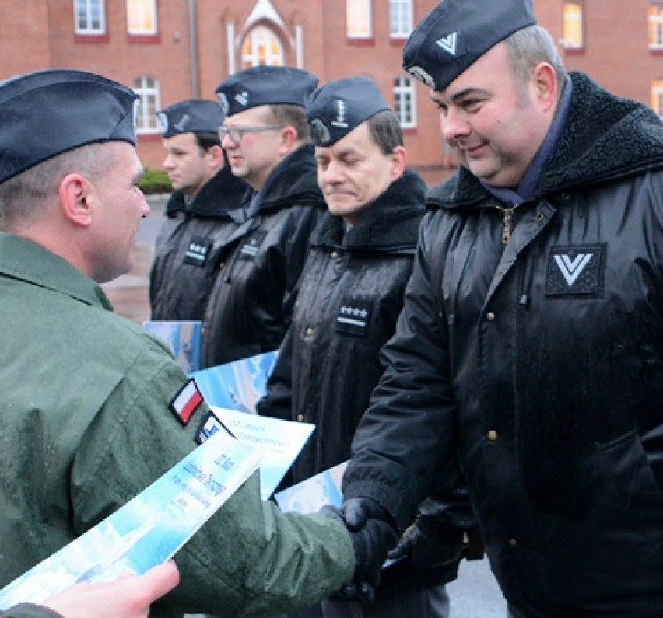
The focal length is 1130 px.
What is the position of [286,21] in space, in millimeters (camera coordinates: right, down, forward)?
(-1607, -10341, 40625)

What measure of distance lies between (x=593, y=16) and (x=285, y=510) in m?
47.8

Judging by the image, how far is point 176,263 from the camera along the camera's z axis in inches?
249

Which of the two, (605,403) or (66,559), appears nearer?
(66,559)

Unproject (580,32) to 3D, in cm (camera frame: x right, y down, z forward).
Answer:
(1053, -1173, 4791)

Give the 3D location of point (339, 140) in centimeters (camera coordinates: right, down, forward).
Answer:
(3, -65, 434)

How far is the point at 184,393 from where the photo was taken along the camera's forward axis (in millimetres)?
2150

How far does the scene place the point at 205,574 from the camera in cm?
220

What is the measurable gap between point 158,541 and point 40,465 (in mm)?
255

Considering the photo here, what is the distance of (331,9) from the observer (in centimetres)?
4191

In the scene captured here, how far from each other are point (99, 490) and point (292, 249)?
3.17 m

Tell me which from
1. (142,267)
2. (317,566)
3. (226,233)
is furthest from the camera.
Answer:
(142,267)

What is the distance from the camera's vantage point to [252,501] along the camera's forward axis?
229 centimetres

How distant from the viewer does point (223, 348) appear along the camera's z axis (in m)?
5.37

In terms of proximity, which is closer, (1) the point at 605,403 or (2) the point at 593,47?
(1) the point at 605,403

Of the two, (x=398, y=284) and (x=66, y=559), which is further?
(x=398, y=284)

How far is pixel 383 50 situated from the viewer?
42531 mm

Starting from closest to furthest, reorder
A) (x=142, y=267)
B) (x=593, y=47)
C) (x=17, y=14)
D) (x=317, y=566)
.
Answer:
(x=317, y=566) < (x=142, y=267) < (x=17, y=14) < (x=593, y=47)

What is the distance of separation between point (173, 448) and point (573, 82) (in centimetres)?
159

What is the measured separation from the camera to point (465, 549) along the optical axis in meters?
3.61

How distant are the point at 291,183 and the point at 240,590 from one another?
10.7 feet

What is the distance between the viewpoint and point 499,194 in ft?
9.99

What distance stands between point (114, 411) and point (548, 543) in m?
1.35
